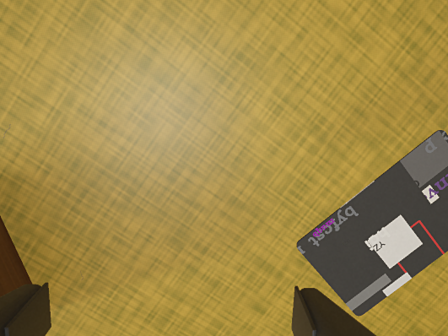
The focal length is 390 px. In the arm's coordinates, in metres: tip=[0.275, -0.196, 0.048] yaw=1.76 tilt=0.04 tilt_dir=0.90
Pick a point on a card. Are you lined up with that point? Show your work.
Card: at (398, 224)
Going straight down, the gripper lands at: (185, 219)
Gap right in the image ≈ 0.102 m
Gap up in the image ≈ 0.000 m
Image right, in the arm's axes = (cos(yaw), sin(yaw)) = (cos(1.76), sin(1.76)) = (-0.188, 0.982)
Image up, in the arm's axes = (-sin(yaw), cos(yaw)) = (-0.982, -0.188)
Move = gap right × image right + gap up × image up = 0.102 × (-0.188, 0.982) + 0.000 × (-0.982, -0.188) = (-0.019, 0.100) m
New position = tip + move = (0.275, -0.196) + (-0.019, 0.100) = (0.256, -0.096) m
Distance to move = √((-0.019)² + 0.100²) = 0.102 m
Lined up (within 0.02 m)? 0.102 ≥ 0.02, so no
